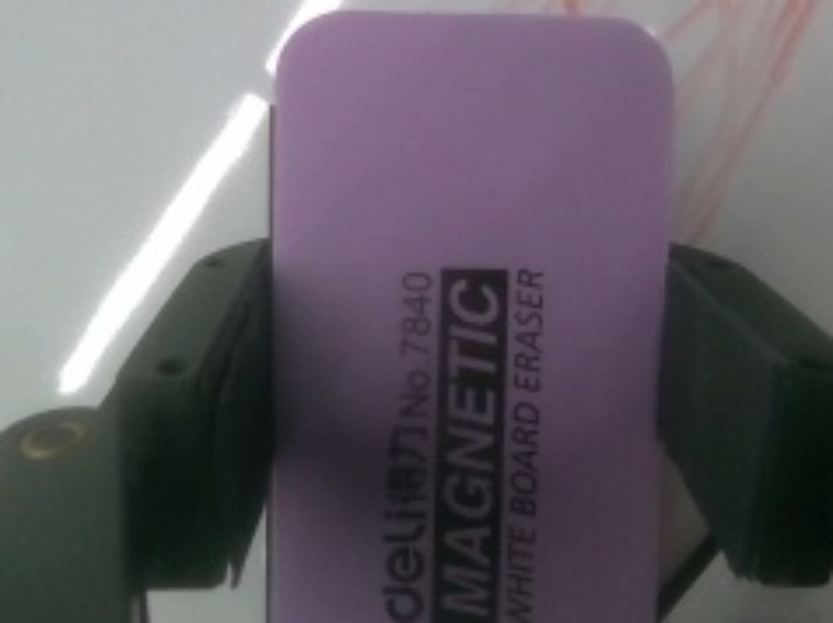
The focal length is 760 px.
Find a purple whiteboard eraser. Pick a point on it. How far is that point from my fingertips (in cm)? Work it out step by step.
Where the fingertips would meet: at (458, 295), depth ~ 11.2 cm
Purple whiteboard eraser: at (474, 173), depth ~ 8.3 cm
Forward = object depth - fingertip depth = 8.3 - 11.2 = -2.9 cm
Right of the fingertips ~ -0.1 cm
Down from the fingertips ~ -1.5 cm
Straight-line distance = sqrt(forward**2 + right**2 + down**2) = sqrt((-2.9)**2 + (-0.1)**2 + (-1.5)**2) = 3.3 cm
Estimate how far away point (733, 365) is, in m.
0.072
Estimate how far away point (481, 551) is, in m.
0.083
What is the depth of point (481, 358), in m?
0.083
